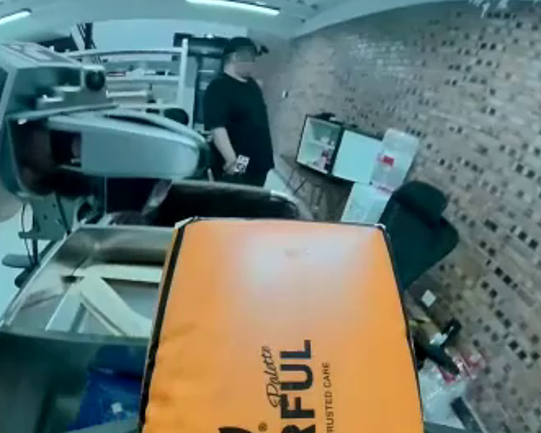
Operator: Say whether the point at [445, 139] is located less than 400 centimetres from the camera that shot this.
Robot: yes
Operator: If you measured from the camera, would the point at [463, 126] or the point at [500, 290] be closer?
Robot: the point at [500, 290]
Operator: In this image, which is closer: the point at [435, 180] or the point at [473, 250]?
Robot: the point at [473, 250]
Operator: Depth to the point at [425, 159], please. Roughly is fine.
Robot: ~277 centimetres
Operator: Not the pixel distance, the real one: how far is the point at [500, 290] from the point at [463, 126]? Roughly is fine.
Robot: ~171 centimetres
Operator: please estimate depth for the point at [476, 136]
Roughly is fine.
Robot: ~216 centimetres
